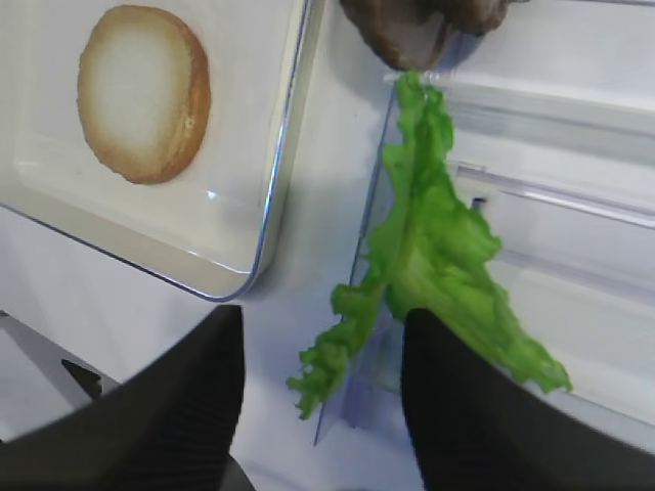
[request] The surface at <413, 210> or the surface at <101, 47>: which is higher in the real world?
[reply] the surface at <413, 210>
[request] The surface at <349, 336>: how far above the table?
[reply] 0.09 metres
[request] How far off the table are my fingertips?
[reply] 0.11 metres
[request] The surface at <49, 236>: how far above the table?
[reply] 0.00 metres
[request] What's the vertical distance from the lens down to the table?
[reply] 0.22 metres
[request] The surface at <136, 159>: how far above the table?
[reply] 0.02 metres
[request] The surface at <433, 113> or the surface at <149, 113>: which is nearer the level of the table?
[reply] the surface at <149, 113>
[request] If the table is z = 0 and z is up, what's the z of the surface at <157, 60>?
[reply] 0.02 metres
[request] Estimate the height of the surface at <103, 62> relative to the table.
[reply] 0.02 metres
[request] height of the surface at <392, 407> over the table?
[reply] 0.00 metres
